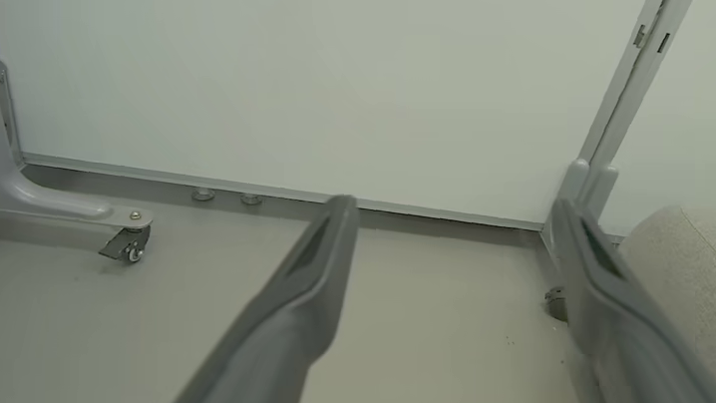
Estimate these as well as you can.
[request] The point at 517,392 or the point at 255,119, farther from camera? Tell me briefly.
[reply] The point at 255,119, by depth.
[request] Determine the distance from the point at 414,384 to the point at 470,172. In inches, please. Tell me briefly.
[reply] Around 15.3in, point to point.
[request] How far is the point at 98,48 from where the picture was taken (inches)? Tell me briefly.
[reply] The camera is 30.3in from the point at 98,48.
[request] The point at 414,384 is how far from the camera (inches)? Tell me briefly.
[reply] The camera is 27.5in from the point at 414,384.
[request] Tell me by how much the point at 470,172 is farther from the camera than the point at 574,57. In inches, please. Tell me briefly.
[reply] The point at 470,172 is 4.8in farther back.
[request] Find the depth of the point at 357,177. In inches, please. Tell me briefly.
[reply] Its depth is about 35.2in.
